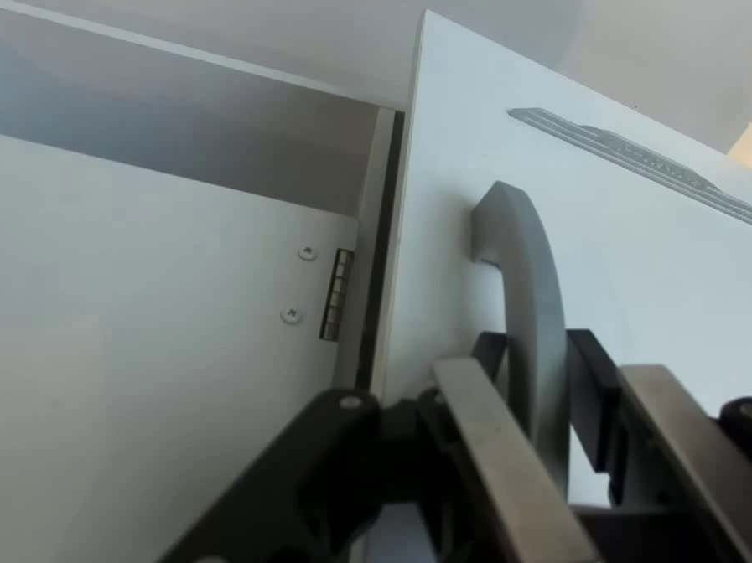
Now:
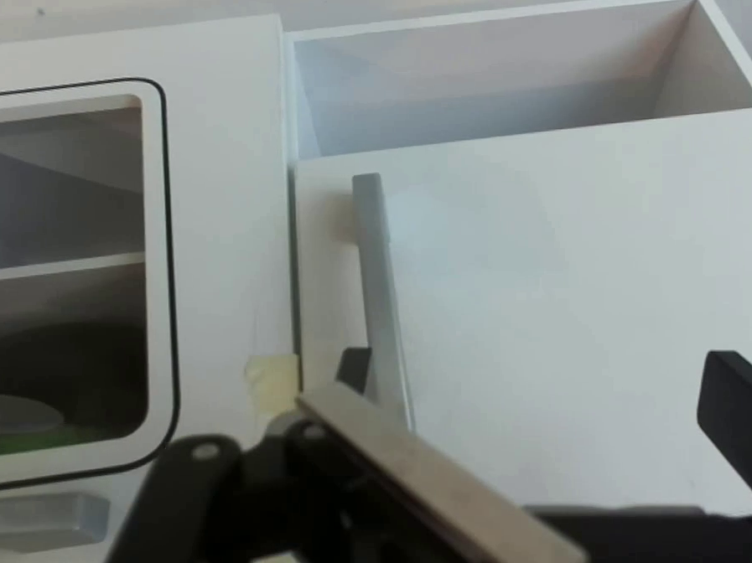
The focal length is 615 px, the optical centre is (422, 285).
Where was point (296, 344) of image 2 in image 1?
out of view
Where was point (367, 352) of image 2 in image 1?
on the gripper
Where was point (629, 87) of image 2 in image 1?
[312, 183]
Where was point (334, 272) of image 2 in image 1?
out of view
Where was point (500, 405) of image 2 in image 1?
out of view
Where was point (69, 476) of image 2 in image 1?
out of view
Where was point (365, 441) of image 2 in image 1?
on the gripper
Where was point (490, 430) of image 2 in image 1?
out of view
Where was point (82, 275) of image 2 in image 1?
out of view
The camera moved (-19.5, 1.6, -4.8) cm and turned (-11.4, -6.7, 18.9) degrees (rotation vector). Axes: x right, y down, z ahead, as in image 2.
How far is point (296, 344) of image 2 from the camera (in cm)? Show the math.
In image 1: out of view, so can't triangulate
Depth ≈ 25.3 cm
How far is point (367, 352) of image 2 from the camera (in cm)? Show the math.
In image 1: it moves with the camera, so can't triangulate
Depth ≈ 14.9 cm
